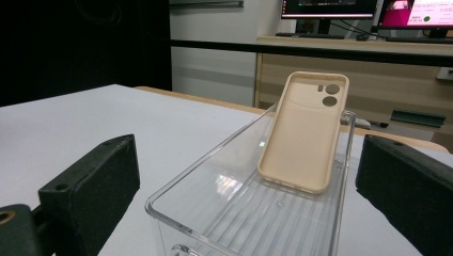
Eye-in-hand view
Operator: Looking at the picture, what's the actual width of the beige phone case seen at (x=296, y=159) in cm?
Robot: 7.8
